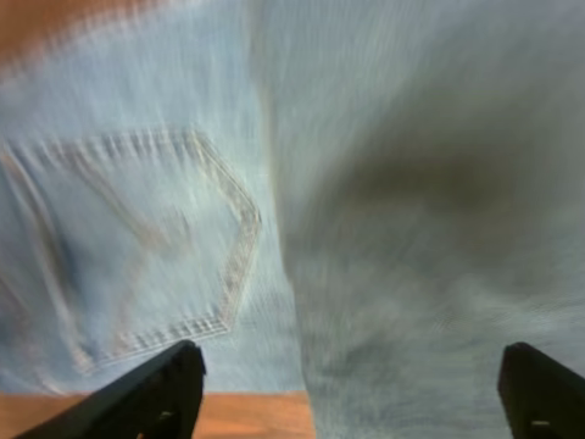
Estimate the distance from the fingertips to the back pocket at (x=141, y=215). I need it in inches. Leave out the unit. 7.7
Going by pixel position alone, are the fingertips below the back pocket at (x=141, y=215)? yes
